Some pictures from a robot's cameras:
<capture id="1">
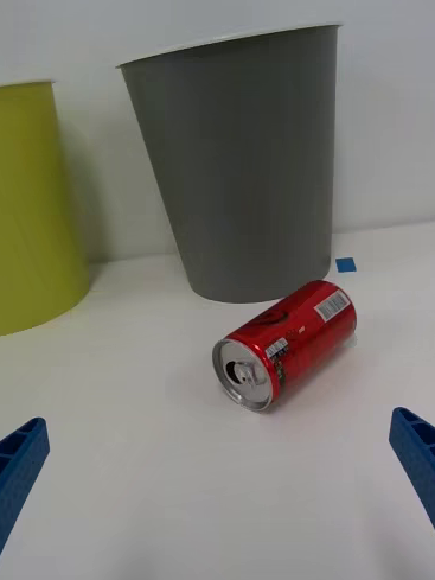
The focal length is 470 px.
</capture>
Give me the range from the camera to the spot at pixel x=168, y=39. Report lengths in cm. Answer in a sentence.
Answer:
From the viewpoint of this photo, the spot at pixel x=168, y=39 is 49.9 cm away.
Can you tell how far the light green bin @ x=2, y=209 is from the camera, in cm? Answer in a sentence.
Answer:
The range from the camera to the light green bin @ x=2, y=209 is 42.0 cm.
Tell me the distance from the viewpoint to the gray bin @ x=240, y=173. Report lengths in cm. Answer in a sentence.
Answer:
In this image, the depth of the gray bin @ x=240, y=173 is roughly 38.6 cm.
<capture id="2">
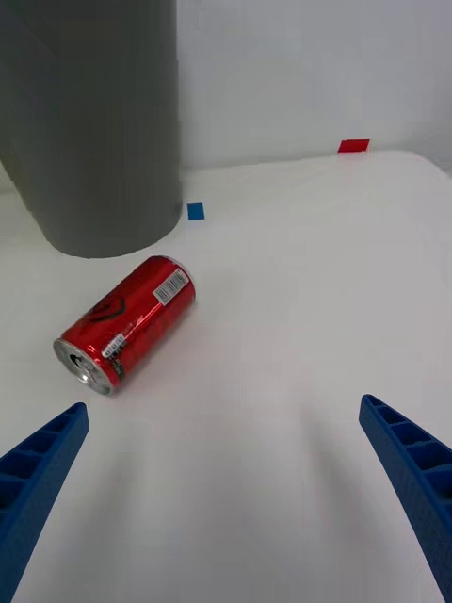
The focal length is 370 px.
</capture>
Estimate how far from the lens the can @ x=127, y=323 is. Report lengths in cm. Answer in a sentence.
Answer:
The camera sees the can @ x=127, y=323 at a depth of 24.8 cm.
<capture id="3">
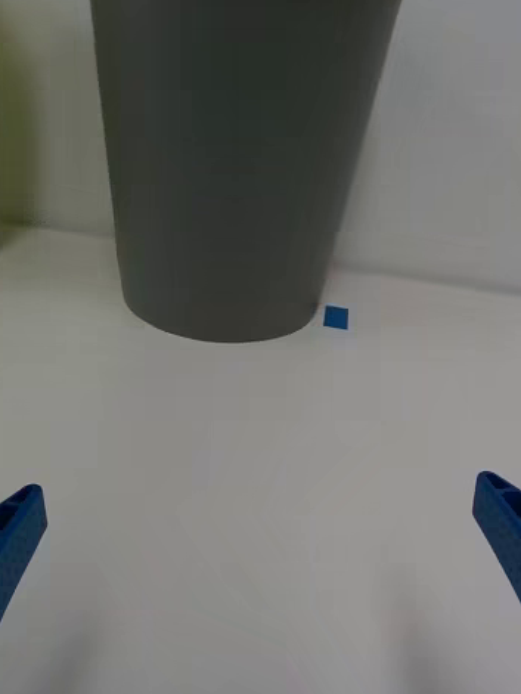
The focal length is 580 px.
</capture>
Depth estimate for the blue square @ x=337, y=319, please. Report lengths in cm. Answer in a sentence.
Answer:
The distance from the camera to the blue square @ x=337, y=319 is 45.6 cm.
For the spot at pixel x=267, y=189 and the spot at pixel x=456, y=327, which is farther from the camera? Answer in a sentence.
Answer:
Comparing the spot at pixel x=267, y=189 with the spot at pixel x=456, y=327, the object at greater depth is the spot at pixel x=456, y=327.
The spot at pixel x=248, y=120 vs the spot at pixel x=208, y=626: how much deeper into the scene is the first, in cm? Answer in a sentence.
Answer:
Compared with the spot at pixel x=208, y=626, the spot at pixel x=248, y=120 is farther from the lens by 9.2 cm.
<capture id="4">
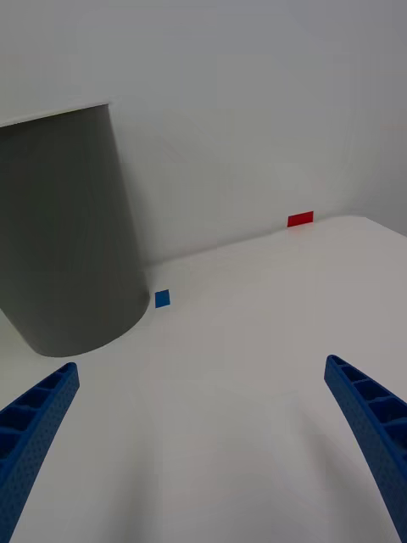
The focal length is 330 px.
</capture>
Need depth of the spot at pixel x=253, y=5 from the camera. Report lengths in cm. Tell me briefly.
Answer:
The depth of the spot at pixel x=253, y=5 is 38.5 cm.
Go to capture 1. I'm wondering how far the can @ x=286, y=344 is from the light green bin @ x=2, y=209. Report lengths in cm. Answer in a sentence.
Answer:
As the crow flies, the light green bin @ x=2, y=209 to the can @ x=286, y=344 is 28.9 cm.
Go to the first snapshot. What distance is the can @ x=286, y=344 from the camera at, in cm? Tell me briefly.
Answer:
The can @ x=286, y=344 is at a depth of 29.6 cm.
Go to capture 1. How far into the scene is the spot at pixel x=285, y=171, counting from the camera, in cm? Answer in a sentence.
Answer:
As far as I can tell, the spot at pixel x=285, y=171 is 39.1 cm from the camera.
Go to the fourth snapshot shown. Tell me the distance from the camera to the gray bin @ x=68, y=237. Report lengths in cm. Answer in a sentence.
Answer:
Measured from the camera, the gray bin @ x=68, y=237 is 29.4 cm away.
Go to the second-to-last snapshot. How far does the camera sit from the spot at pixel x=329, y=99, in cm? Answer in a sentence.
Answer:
In camera coordinates, the spot at pixel x=329, y=99 has a depth of 31.9 cm.
